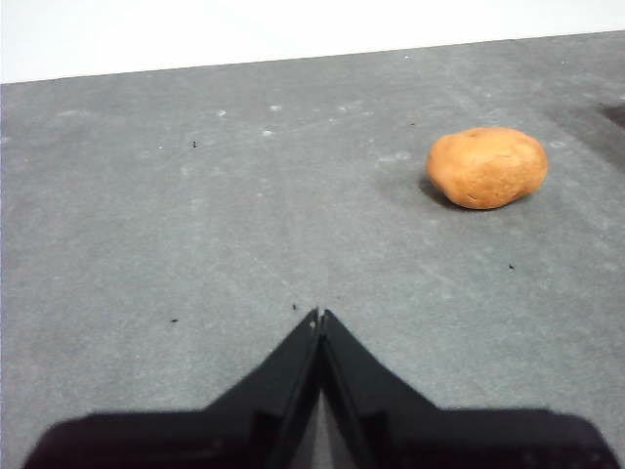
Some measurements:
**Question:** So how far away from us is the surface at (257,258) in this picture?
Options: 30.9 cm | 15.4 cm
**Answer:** 30.9 cm

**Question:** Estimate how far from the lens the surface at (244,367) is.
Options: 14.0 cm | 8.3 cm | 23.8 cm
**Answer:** 23.8 cm

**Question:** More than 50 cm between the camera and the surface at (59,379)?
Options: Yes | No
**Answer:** No

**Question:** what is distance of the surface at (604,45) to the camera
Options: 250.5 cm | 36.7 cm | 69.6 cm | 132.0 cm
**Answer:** 69.6 cm

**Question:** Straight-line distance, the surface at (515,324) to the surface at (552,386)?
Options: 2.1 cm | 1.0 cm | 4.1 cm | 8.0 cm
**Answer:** 4.1 cm

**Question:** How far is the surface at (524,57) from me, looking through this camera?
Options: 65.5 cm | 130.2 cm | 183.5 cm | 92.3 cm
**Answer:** 65.5 cm

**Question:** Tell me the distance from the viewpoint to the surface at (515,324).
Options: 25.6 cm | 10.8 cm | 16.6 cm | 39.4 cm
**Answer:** 25.6 cm

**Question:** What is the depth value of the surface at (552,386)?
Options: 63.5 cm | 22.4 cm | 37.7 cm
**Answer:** 22.4 cm

